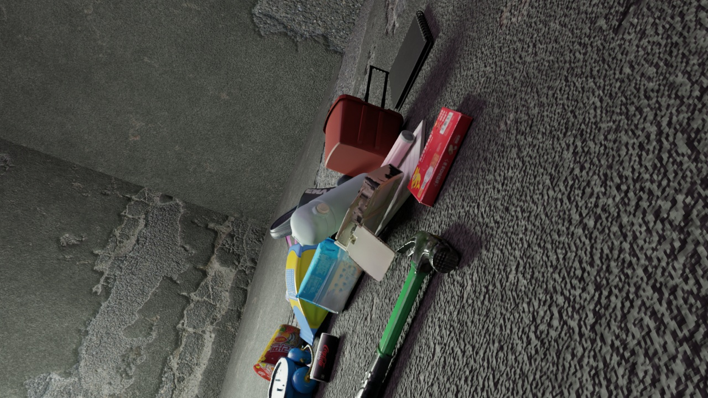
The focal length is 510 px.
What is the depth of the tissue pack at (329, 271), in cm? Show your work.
Edges: (334, 239), (305, 301)
Real size ≈ 12.5 cm
Apparent size = √((334 − 305)² + (301 − 239)²) = 68 px
Depth = focal length × real size ÷ apparent size = 510 × 12.5 ÷ 68 = 93.8 cm
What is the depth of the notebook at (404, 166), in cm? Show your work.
Edges: (420, 121), (387, 224)
Real size ≈ 19.2 cm
Apparent size = √((420 − 387)² + (224 − 121)²) = 108 px
Depth = focal length × real size ÷ apparent size = 510 × 19.2 ÷ 108 = 90.7 cm
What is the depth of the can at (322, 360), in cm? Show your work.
Edges: (331, 334), (318, 381)
Real size ≈ 8.6 cm
Apparent size = √((331 − 318)² + (381 − 334)²) = 49 px
Depth = focal length × real size ÷ apparent size = 510 × 8.6 ÷ 49 = 89.5 cm
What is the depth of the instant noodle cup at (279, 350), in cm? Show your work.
Edges: (297, 327), (257, 373)
Real size ≈ 14.0 cm
Apparent size = √((297 − 257)² + (373 − 327)²) = 61 px
Depth = focal length × real size ÷ apparent size = 510 × 14.0 ÷ 61 = 117.0 cm
